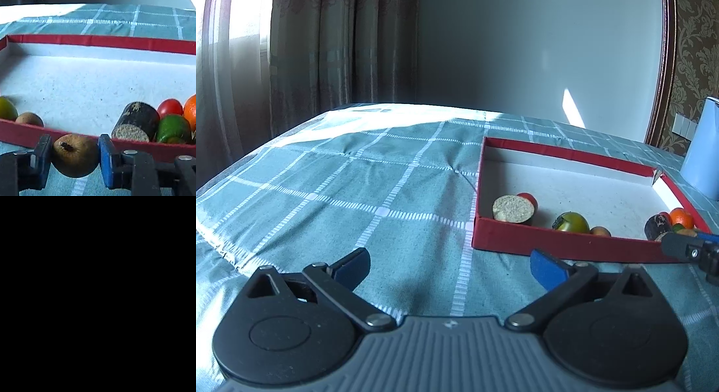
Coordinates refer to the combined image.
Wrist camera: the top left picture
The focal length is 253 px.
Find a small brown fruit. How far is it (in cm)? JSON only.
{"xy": [29, 119], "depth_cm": 21.5}
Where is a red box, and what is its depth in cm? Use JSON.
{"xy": [23, 135], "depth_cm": 20.5}
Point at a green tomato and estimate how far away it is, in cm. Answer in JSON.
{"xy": [0, 109], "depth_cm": 22.1}
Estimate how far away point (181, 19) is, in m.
0.501
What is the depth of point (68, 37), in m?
0.356
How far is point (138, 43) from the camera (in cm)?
33.1
